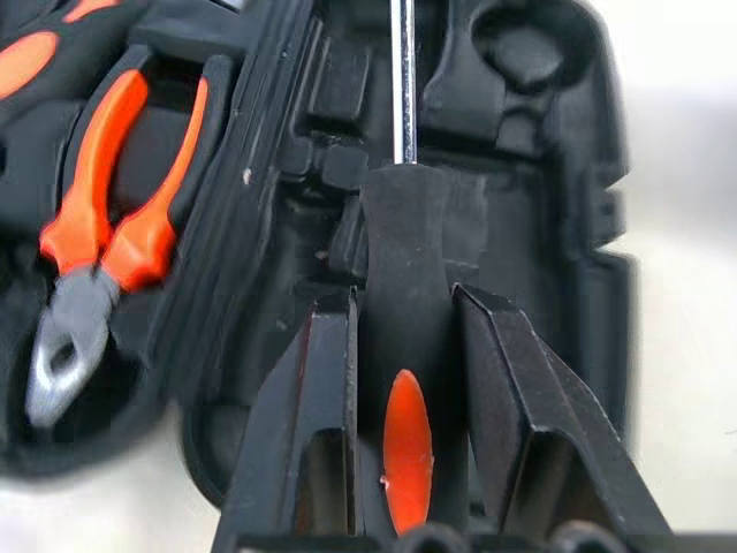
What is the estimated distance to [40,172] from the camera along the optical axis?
0.162 metres

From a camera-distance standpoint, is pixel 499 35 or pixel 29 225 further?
pixel 499 35

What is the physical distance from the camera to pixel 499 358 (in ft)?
0.223

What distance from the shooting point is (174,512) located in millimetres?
133

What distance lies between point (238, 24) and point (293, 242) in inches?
4.16

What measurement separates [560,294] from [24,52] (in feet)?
0.750

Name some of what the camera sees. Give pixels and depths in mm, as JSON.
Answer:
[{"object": "long screwdriver", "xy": [403, 173], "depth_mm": 104}, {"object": "open black tool case", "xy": [542, 196], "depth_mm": 190}]

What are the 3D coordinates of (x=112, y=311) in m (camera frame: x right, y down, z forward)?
(-0.083, 0.011, 0.146)

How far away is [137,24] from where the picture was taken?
192 millimetres

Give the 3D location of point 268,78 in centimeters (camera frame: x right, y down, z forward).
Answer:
(-4.0, -8.0, 18.2)

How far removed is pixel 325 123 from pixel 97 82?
94 mm

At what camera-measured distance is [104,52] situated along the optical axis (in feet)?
0.608

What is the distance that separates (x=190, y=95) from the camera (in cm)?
18.8

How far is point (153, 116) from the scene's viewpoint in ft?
0.592

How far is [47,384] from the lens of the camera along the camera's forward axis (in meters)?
0.137

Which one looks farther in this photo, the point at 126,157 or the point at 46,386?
the point at 126,157

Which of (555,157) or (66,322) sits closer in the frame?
(66,322)

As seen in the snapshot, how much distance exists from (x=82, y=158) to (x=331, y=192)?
0.090 meters
